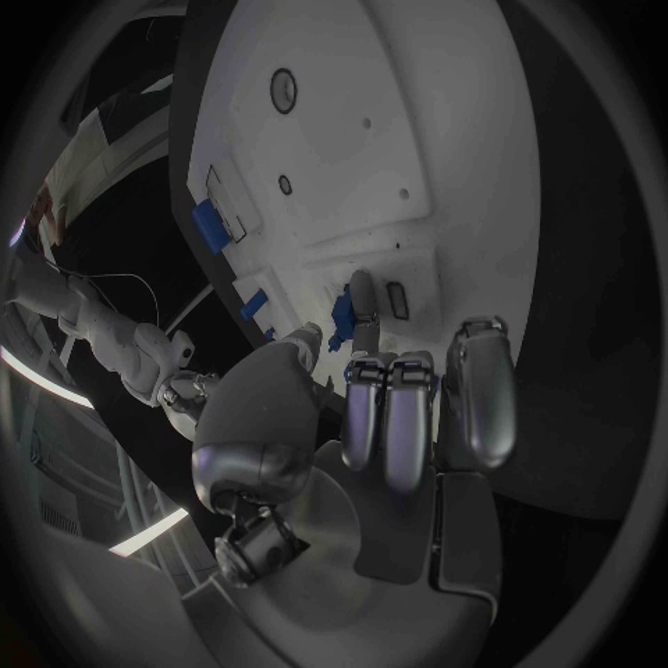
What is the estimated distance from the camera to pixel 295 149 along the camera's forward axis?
0.092 metres

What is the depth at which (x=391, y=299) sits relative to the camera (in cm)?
12.1

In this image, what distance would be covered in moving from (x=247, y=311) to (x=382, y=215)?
0.199 m

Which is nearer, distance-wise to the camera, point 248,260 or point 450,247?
point 450,247

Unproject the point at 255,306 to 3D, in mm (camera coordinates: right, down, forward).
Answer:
(-108, -30, 236)

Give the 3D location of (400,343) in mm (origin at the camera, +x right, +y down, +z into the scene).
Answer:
(53, 5, 154)

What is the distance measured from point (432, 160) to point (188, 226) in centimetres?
60.1

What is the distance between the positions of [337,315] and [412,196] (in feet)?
0.241

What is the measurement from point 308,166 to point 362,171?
0.122ft

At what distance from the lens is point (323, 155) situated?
0.086 metres

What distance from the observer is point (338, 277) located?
142 millimetres

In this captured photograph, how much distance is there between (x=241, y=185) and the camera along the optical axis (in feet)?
0.494

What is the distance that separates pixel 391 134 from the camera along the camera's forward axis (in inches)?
2.42

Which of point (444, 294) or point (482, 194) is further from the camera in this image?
point (444, 294)

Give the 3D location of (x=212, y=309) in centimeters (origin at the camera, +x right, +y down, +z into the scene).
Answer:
(-107.8, -17.7, 142.3)

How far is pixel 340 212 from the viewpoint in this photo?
0.104 metres

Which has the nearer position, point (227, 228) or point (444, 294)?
point (444, 294)

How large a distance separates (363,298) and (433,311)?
0.044 metres

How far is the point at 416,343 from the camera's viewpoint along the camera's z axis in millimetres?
142

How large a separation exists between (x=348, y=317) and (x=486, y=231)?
0.292ft

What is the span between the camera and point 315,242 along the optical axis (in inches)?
5.28

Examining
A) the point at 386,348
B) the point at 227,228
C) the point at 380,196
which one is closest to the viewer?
the point at 380,196

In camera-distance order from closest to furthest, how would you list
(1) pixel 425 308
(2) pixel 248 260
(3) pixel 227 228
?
(1) pixel 425 308
(3) pixel 227 228
(2) pixel 248 260
